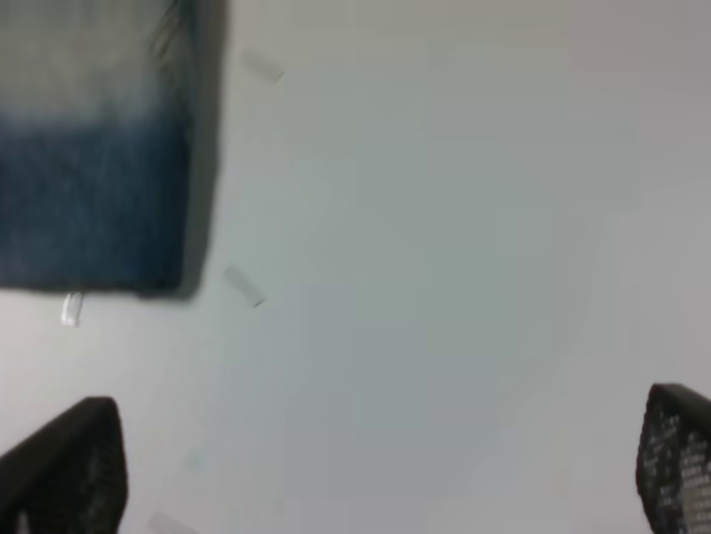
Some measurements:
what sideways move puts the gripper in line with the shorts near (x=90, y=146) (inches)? left by 5.6
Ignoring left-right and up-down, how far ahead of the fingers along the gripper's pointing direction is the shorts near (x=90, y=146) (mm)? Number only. 280
